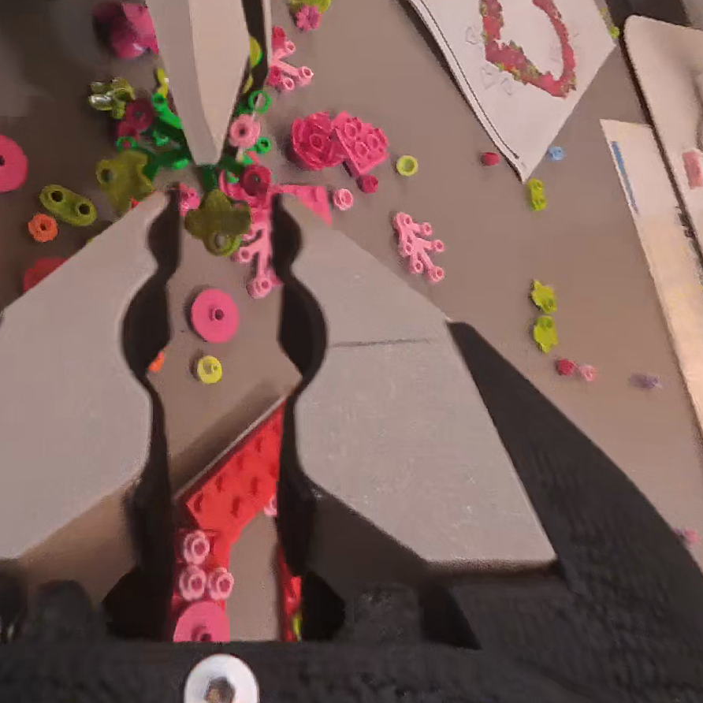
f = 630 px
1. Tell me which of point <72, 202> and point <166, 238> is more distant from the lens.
point <72, 202>
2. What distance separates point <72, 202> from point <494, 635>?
approx. 14.3cm
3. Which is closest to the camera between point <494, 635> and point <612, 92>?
point <494, 635>
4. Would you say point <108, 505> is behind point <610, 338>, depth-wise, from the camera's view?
no
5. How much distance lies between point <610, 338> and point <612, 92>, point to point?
approx. 16.2cm
